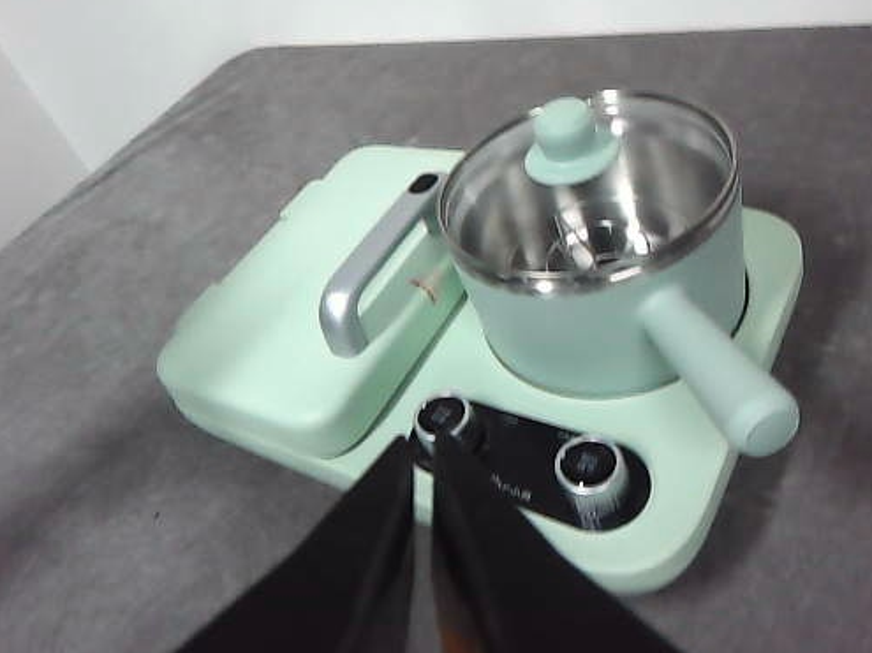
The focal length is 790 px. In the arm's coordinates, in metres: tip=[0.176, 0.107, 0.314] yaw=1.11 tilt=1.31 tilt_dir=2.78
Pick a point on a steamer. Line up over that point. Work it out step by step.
Steamer: at (599, 275)
Where the gripper would land: below the image
Error right in the image: about 0.034 m
Error up in the image: about 0.212 m
Image right, in the arm's axes = (cos(yaw), sin(yaw)) = (cos(1.11), sin(1.11)) = (0.445, 0.896)
Image up, in the arm's axes = (-sin(yaw), cos(yaw)) = (-0.896, 0.445)
Move = error right * image right + error up * image up = 0.034 * (0.445, 0.896) + 0.212 * (-0.896, 0.445) = (-0.175, 0.125) m
New position = tip + move = (0.176, 0.107) + (-0.175, 0.125) = (0.001, 0.232) m
Distance to move = sqrt((-0.175)^2 + 0.125^2) = 0.215 m
Lined up to begin with (within 0.02 m)? 0.215 >= 0.02, so no
